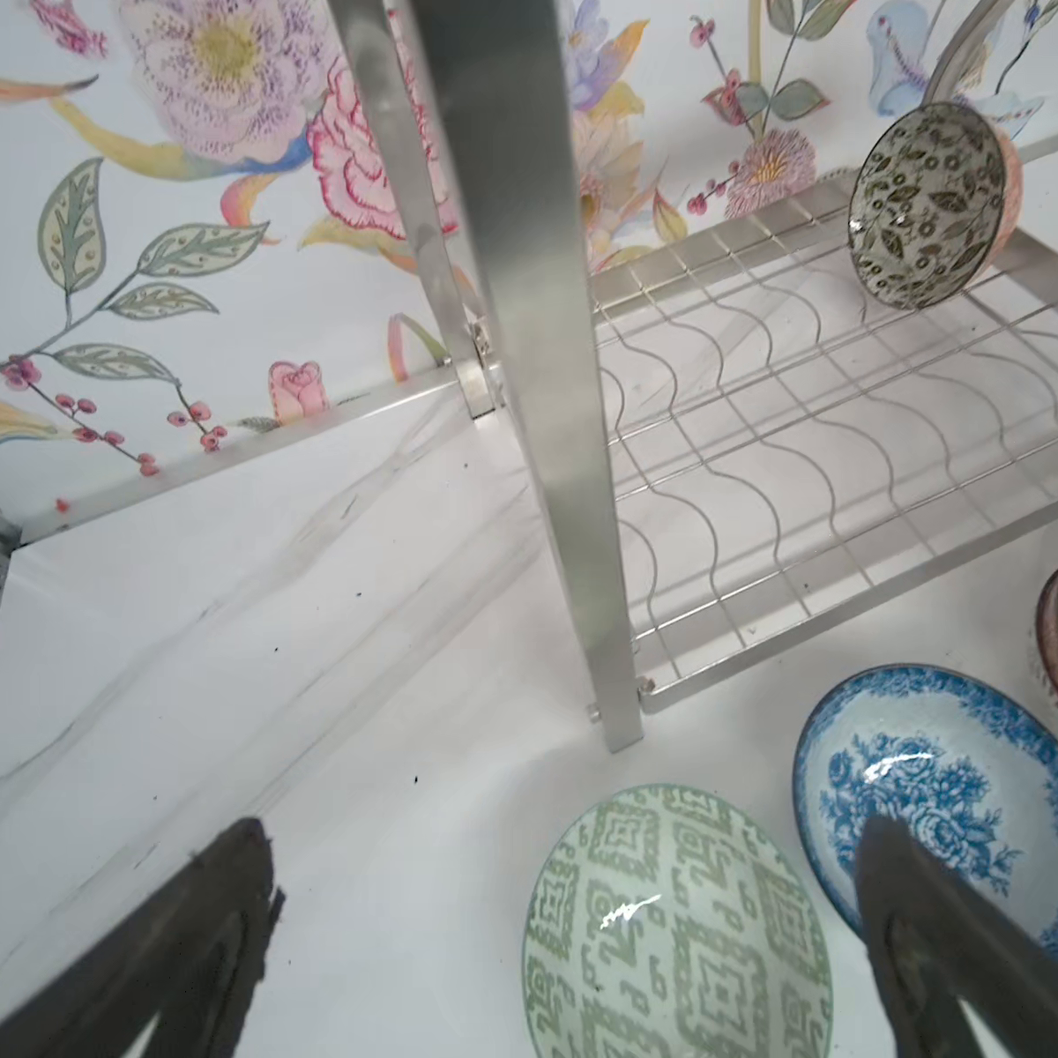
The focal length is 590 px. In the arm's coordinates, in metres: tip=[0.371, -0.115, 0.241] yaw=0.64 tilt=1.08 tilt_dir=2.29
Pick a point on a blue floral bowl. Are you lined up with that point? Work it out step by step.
Blue floral bowl: pixel (922, 747)
Spot straight below the gripper: (630, 921)
Offset right in the image ≈ 0.150 m
Offset up in the image ≈ 0.066 m
Image right, in the arm's axes = (cos(yaw), sin(yaw)) = (cos(0.64), sin(0.64)) = (0.802, 0.597)
Image up, in the arm's axes = (-sin(yaw), cos(yaw)) = (-0.597, 0.802)
Move = offset right × image right + offset up × image up = 0.150 × (0.802, 0.597) + 0.066 × (-0.597, 0.802) = (0.081, 0.142) m
Goal = tip + move = (0.371, -0.115) + (0.081, 0.142) = (0.452, 0.027) m
Distance to move = √(0.081² + 0.142²) = 0.163 m
Lined up (within 0.02 m)? 0.163 ≥ 0.02, so no
